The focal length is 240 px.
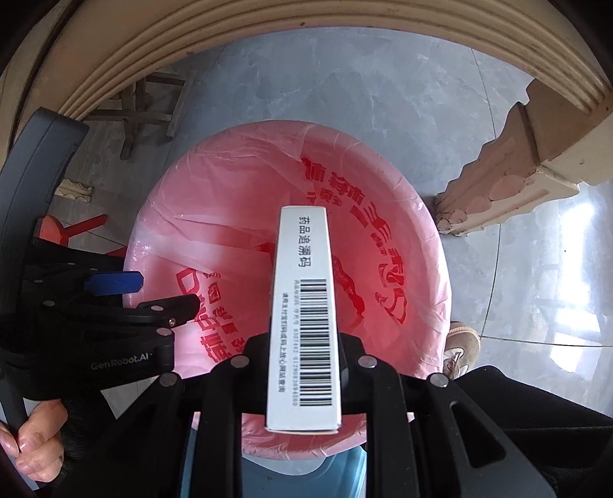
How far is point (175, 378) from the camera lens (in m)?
0.064

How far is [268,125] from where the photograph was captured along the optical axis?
0.482 feet

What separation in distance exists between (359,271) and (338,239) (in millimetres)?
53

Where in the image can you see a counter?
(306, 23)

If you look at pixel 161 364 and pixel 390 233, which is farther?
pixel 390 233

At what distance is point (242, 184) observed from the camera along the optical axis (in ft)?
0.691

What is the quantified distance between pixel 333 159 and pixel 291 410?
14.9 cm

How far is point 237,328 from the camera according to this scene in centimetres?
29.2

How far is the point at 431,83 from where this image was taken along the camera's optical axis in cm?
37.5

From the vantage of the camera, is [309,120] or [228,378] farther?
[309,120]

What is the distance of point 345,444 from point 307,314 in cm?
12.3

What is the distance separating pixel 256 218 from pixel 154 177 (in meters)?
0.471

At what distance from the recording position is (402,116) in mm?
389

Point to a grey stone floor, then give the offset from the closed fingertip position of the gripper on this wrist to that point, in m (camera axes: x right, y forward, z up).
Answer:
(345, 84), offset (0.093, 0.292, 0.431)

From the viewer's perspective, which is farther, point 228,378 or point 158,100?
point 158,100

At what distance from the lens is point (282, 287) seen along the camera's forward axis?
0.239 feet

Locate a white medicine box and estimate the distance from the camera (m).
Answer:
(302, 318), 0.067 m

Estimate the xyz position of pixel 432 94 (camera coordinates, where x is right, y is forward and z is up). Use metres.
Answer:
(0.290, 0.375, 0.370)

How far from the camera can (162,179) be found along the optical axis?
16.6 cm

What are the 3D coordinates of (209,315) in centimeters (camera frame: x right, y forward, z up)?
(-11.7, 27.1, -7.0)
